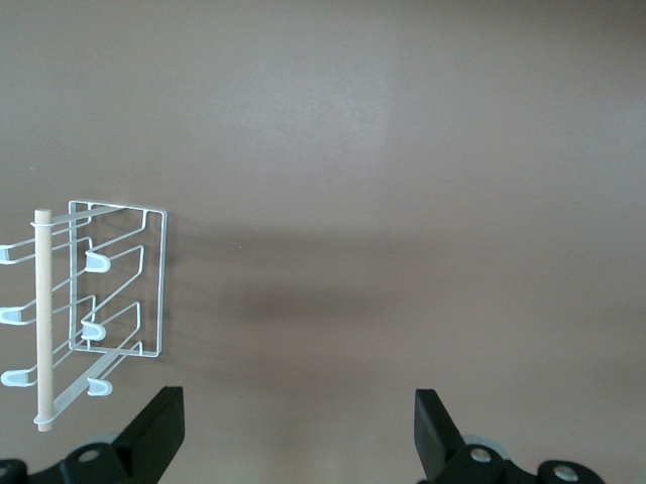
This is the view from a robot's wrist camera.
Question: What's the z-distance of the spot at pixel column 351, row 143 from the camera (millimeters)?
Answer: 553 millimeters

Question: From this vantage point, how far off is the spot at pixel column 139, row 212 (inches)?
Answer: 22.1 inches

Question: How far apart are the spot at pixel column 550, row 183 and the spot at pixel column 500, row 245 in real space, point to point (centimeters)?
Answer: 11.6 centimeters

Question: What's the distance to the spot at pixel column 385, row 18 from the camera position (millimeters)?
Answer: 522 millimeters

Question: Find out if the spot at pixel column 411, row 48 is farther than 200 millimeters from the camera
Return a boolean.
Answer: True

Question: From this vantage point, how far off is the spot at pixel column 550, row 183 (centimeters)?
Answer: 57.6 centimeters

